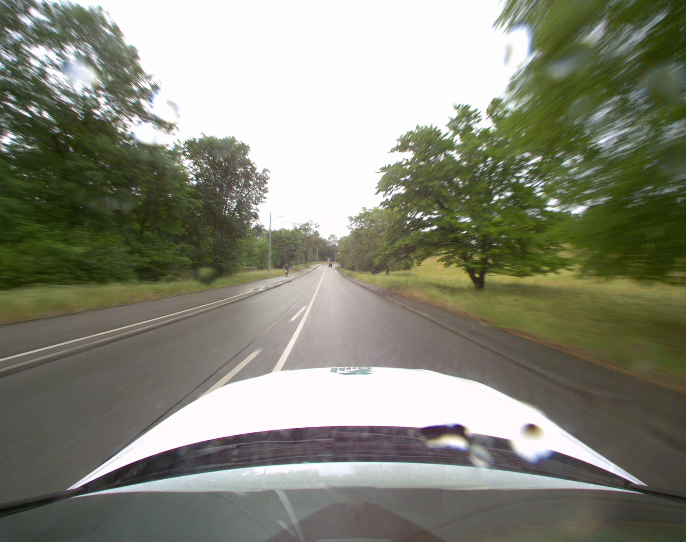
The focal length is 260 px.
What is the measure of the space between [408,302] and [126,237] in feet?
53.9

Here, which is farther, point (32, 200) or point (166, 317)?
point (32, 200)

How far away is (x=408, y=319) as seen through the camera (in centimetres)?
795

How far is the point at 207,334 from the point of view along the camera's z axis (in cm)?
621

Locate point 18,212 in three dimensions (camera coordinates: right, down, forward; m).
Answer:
(-14.07, -2.41, 10.98)

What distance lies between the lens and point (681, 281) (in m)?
7.47

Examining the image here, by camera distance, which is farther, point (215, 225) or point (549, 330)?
point (215, 225)

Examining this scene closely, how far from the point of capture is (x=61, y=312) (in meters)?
7.43

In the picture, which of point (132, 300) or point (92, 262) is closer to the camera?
point (132, 300)

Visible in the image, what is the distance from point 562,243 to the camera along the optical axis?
568cm

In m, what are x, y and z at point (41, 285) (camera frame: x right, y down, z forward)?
(-10.81, 0.57, 9.07)

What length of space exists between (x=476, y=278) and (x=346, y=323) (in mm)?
12190

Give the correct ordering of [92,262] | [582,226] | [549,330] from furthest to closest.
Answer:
[92,262]
[582,226]
[549,330]

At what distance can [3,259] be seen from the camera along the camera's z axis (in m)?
9.74

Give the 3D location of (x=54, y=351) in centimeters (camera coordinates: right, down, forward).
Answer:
(-542, 150, 474)

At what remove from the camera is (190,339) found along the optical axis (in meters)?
5.76

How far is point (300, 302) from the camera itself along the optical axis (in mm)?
11967

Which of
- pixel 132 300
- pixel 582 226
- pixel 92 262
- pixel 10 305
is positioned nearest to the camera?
pixel 582 226

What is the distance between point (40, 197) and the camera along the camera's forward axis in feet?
40.8

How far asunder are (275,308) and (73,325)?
5.56 meters

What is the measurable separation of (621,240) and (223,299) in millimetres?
14053

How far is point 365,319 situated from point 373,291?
8.69 m

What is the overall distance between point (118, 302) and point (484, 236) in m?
16.8
